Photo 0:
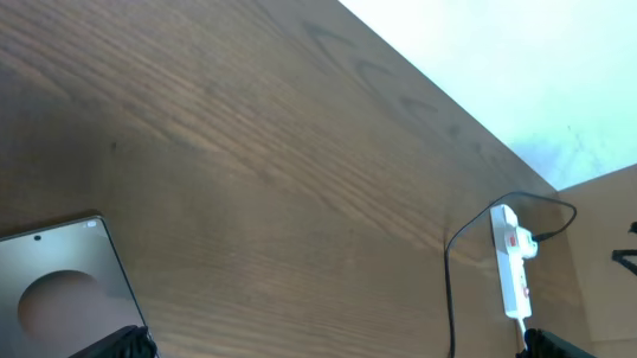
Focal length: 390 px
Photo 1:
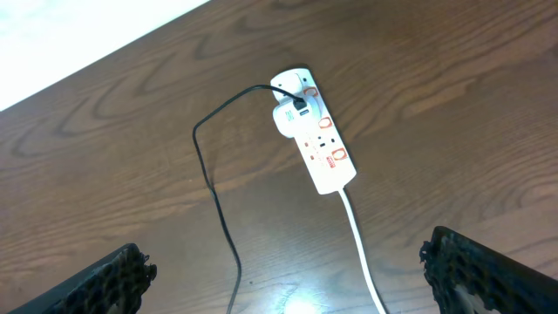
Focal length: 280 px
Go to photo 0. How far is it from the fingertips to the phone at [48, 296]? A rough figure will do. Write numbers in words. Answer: Two hundred thirty-four millimetres
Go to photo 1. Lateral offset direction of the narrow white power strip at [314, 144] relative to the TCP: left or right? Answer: Right
